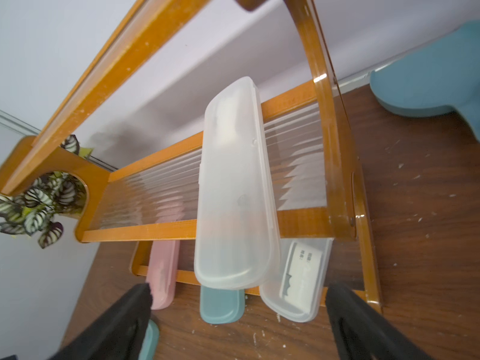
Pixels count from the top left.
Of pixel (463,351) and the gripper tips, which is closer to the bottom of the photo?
pixel (463,351)
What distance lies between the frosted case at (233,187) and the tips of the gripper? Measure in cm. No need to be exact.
~9 centimetres
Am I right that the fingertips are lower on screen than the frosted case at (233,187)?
yes
